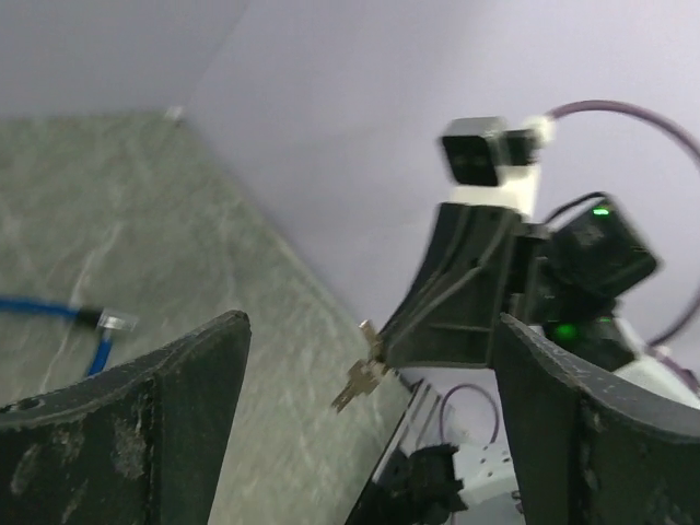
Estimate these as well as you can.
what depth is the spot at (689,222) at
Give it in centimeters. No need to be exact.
About 64 cm.
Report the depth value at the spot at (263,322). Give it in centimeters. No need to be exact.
About 75 cm.
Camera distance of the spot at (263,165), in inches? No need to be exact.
About 36 in.
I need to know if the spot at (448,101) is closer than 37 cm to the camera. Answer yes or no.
No.
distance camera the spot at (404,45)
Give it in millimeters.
About 735 mm.
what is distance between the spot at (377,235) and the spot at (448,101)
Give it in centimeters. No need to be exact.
About 26 cm.
